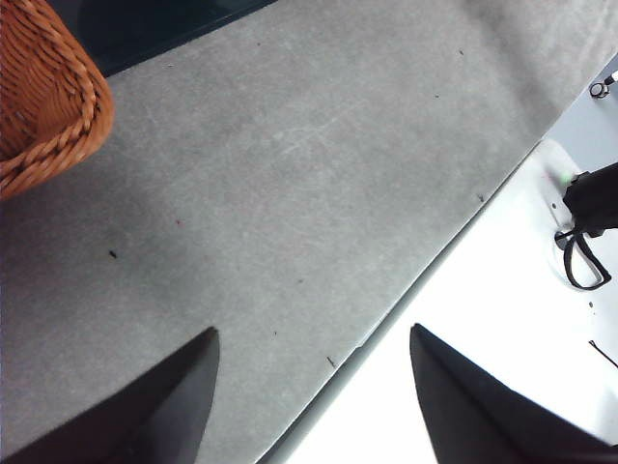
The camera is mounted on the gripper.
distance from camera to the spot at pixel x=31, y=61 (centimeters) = 23.0
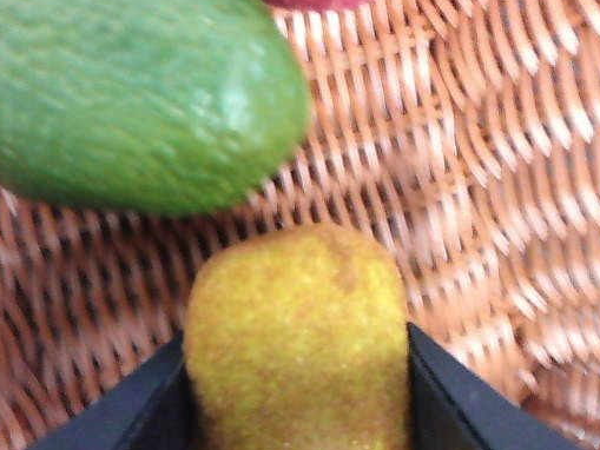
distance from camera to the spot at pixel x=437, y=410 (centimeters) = 9.2
